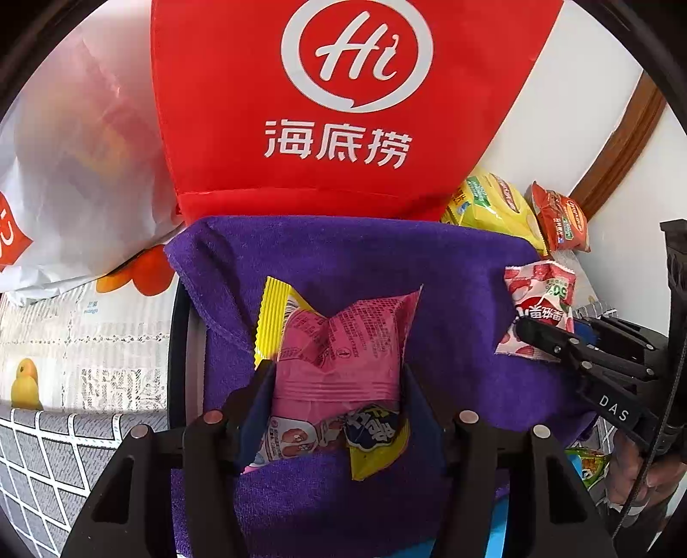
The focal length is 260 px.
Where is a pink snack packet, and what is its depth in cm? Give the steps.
Position in the image: (337, 365)
Opposite edges: (276, 368), (399, 395)
Size in the image = sqrt((399 - 276)**2 + (395 - 368)**2) = 126 px
Physical size ~ 4.9 cm
Distance from the camera = focal length * physical size / size in the image = 260 * 4.9 / 126 = 10.1 cm
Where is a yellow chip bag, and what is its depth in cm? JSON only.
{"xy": [485, 202], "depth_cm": 23.6}
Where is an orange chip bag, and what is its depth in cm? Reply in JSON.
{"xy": [552, 204], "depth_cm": 31.3}
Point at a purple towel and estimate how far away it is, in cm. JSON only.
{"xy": [304, 506], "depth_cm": 11.0}
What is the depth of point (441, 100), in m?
0.122
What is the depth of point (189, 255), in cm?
14.0
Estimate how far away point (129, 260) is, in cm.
17.0
